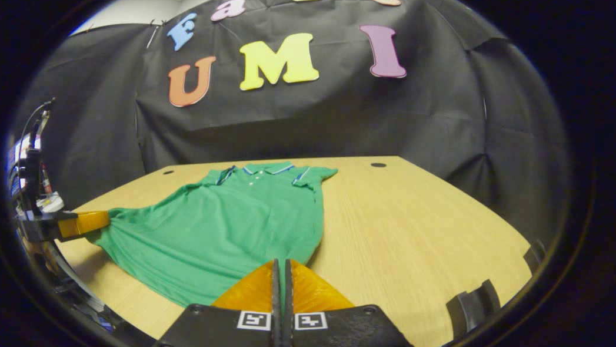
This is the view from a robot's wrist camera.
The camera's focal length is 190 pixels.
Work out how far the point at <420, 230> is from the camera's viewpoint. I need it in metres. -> roughly 0.248 m
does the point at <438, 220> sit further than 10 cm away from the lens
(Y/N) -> Y
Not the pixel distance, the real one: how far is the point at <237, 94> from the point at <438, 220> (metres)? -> roughly 0.865 m
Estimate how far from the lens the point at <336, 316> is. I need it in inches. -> roughly 2.4 in
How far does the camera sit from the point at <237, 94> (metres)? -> roughly 0.730 m
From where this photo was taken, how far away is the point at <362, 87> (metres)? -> roughly 0.662 m
